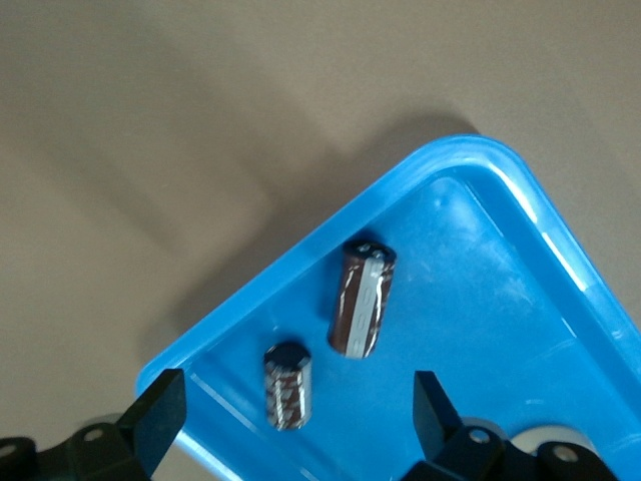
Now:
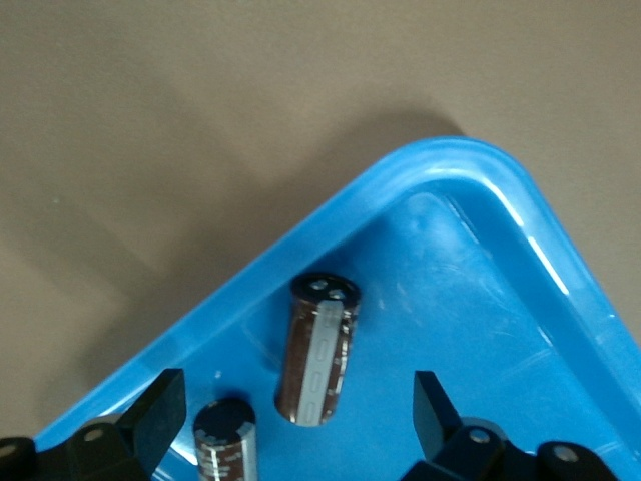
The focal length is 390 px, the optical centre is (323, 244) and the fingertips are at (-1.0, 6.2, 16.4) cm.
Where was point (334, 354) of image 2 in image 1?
[375, 300]
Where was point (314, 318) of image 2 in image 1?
[362, 271]
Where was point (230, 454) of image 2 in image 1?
[294, 380]
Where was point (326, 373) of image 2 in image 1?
[369, 315]
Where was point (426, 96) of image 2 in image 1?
[447, 102]
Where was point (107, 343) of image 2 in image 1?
[195, 297]
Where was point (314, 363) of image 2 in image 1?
[361, 307]
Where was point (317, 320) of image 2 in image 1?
[364, 273]
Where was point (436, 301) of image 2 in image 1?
[455, 263]
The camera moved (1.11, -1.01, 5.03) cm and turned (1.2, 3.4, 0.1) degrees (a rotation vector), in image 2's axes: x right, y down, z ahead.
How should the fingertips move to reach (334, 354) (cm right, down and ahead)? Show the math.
Match in image 1: (375, 300)
Lens distortion: small
With the camera's turn undone = (375, 300) rotated by (-1.2, -3.4, -0.1) degrees = (352, 308)
Parallax in y = 308 - 354 = -46 px
Pixels from centre = 308 - 244 = 64 px
Depth = (focal length × move down - pixels from centre × move ahead) / parallax = (390 × (-1.01) - 64 × 5.03) / (-46) = (-393.9 - 321.92) / (-46) = -715.82 / (-46) = 15.6 cm
Right of the camera = (x - centre x) × depth / focal length = (334 - 323) × 15.6 / 390 = 0.4 cm
Down from the camera = (y - centre y) × depth / focal length = (354 - 244) × 15.6 / 390 = 4.4 cm
Offset = (right, down, depth) - fingertips = (0.4, 4.4, 15.6) - (-1.0, 6.2, 16.4) = (1.4, -1.8, -0.8) cm
If I closed now, would that point be between the fingertips? no
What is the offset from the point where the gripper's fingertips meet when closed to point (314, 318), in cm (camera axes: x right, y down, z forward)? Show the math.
Match in image 1: (362, 271)
Lens distortion: small
With the camera's turn undone = (362, 271) rotated by (-1.2, -3.4, -0.1) degrees = (339, 279)
Parallax in y = 279 - 318 = -39 px
Pixels from centre = 279 - 244 = 35 px
Depth = (focal length × move down - pixels from centre × move ahead) / parallax = (390 × (-1.01) - 35 × 5.03) / (-39) = (-393.9 - 176.05) / (-39) = -569.95 / (-39) = 14.6 cm
Right of the camera = (x - centre x) × depth / focal length = (314 - 323) × 14.6 / 390 = -0.3 cm
Down from the camera = (y - centre y) × depth / focal length = (318 - 244) × 14.6 / 390 = 2.8 cm
Offset = (right, down, depth) - fingertips = (-0.3, 2.8, 14.6) - (-1.0, 6.2, 16.4) = (0.7, -3.4, -1.8) cm
If I closed now, would that point be between the fingertips? no
